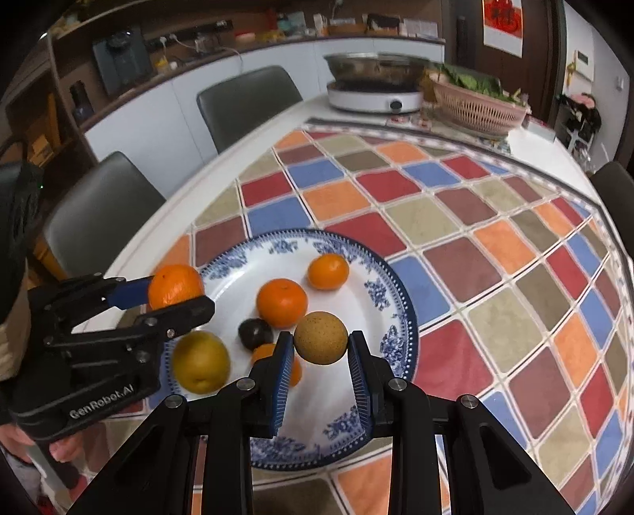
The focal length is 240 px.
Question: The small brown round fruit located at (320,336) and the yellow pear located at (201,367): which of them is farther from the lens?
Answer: the yellow pear

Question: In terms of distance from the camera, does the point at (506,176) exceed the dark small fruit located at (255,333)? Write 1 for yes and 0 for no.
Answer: 1

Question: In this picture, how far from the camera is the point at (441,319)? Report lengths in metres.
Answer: about 0.186 m

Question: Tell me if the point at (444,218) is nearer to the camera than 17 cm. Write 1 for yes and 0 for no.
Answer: 0

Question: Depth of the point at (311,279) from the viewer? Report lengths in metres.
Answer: about 0.203 m

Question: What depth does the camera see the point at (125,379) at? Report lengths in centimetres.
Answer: about 6.4 cm

